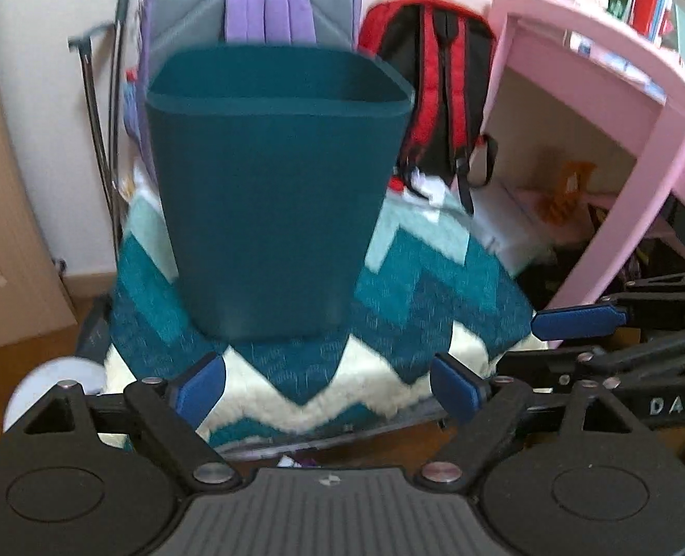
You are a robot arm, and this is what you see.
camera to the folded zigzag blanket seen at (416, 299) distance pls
I'd say 0.541 meters.
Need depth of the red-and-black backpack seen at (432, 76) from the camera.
It's about 0.619 meters away.
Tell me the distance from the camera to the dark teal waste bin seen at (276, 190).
That's 0.292 meters.
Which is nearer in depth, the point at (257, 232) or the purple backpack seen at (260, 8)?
The point at (257, 232) is closer.
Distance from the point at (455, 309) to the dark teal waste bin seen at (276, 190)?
My estimate is 0.342 meters.
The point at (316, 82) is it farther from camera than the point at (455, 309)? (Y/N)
N
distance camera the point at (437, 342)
0.496 meters.
